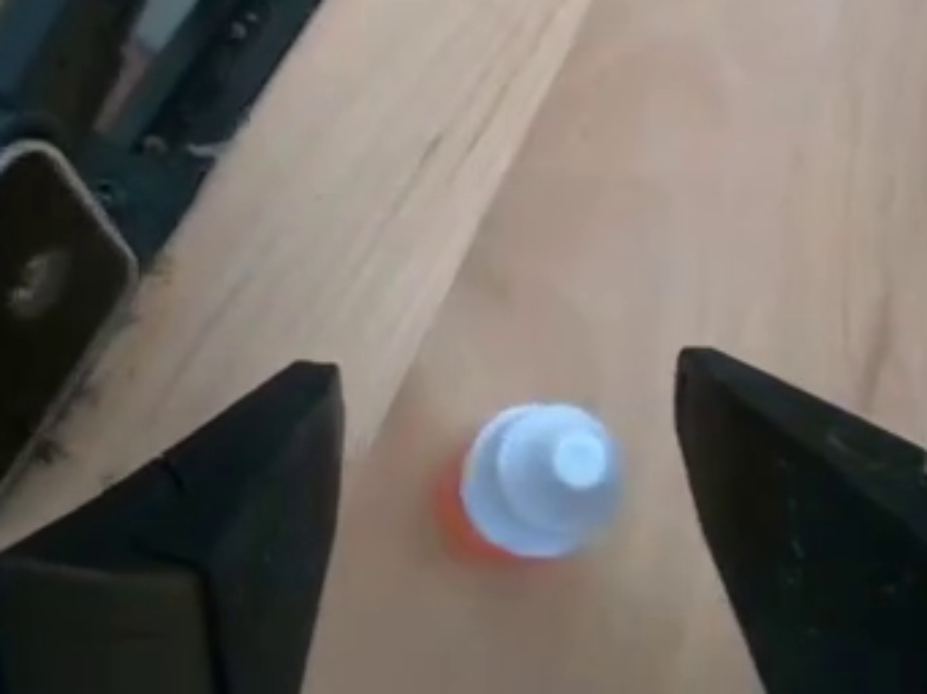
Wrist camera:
1. Distance from the end of the fingers to the food coloring bottle at x=526, y=485, please.
1) 3.9 cm
2) 1.9 cm
2)
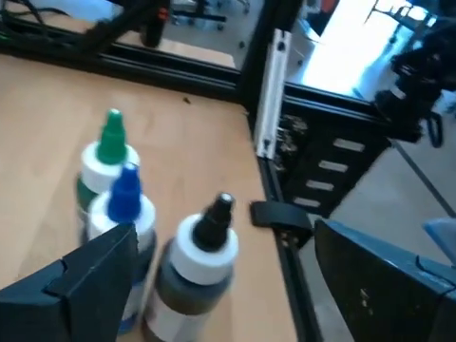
2. Distance from the end of the fingers to the black frame rail at x=254, y=68, please.
1) 33.5 cm
2) 59.1 cm
1)
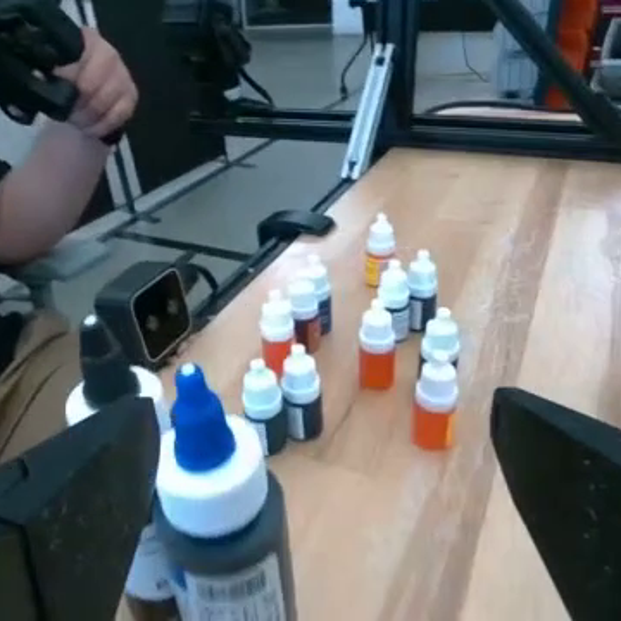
3. Distance from the end of the fingers to the blue-tipped bottle at x=209, y=501, please.
1) 6.2 cm
2) 3.9 cm
3) 2.5 cm
4) 9.9 cm
2)
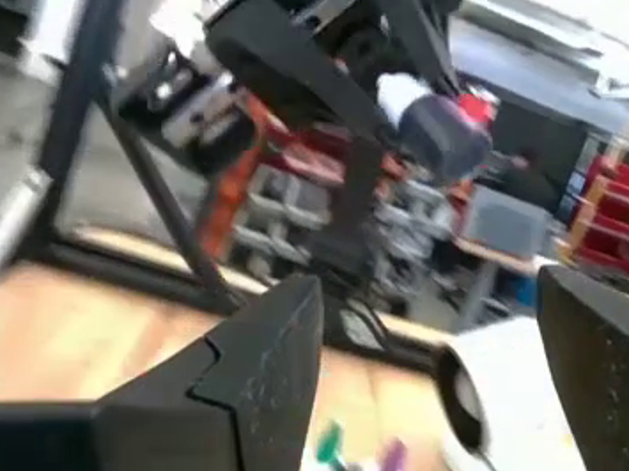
4. Distance from the end of the fingers to the bottle at x=431, y=119, please.
1) 3.4 cm
2) 6.4 cm
2)
